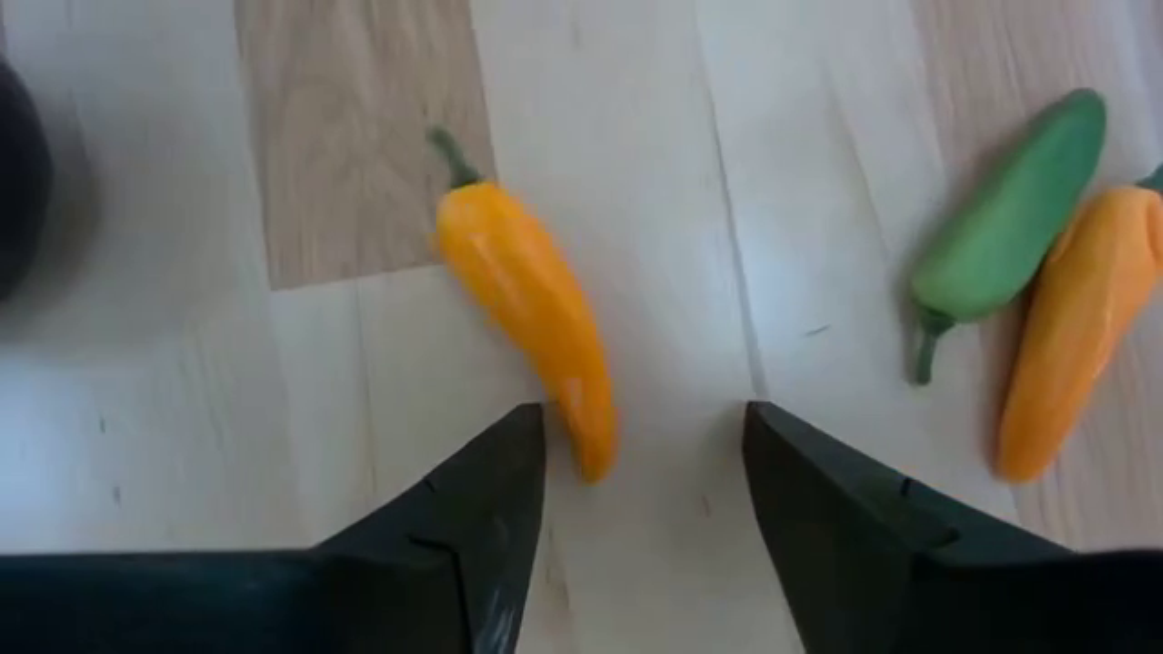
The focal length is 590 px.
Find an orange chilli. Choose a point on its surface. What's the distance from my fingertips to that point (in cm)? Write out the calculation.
Where the fingertips would meet: pixel (645, 431), depth ≈ 10.9 cm
Orange chilli: pixel (502, 255), depth ≈ 10.0 cm
Forward = object depth - fingertip depth = 10.0 - 10.9 = -0.9 cm
Right of the fingertips ≈ -2.5 cm
Down from the fingertips ≈ -3.1 cm
Total distance = √(forward² + right² + down²) = √((-0.9)² + (-2.5)² + (-3.1)²) = 4.1 cm
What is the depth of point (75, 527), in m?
0.11
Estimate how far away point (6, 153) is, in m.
0.09
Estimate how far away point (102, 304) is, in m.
0.11
